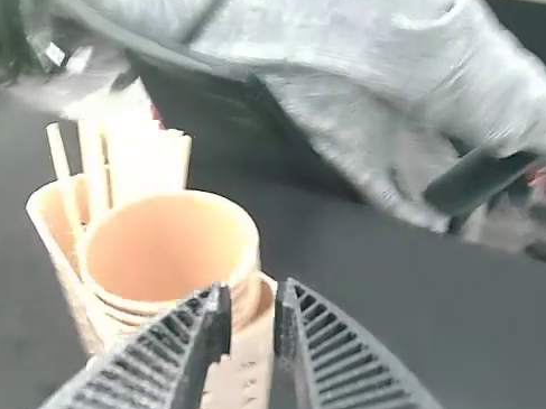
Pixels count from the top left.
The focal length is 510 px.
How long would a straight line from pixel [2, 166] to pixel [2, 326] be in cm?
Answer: 21.3 cm
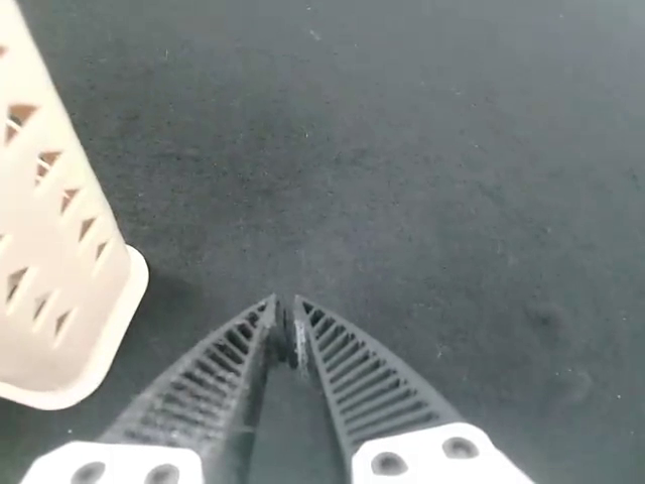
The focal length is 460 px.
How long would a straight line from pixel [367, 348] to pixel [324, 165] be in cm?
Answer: 15.6 cm
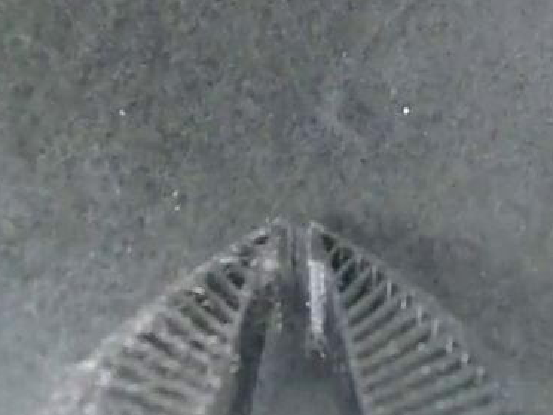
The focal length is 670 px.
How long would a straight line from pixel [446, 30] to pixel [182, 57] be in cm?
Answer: 5.5 cm
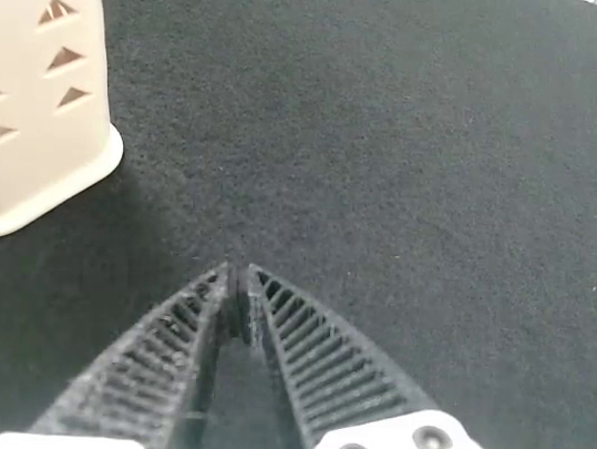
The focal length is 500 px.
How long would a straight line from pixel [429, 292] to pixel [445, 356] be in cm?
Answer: 2.7 cm
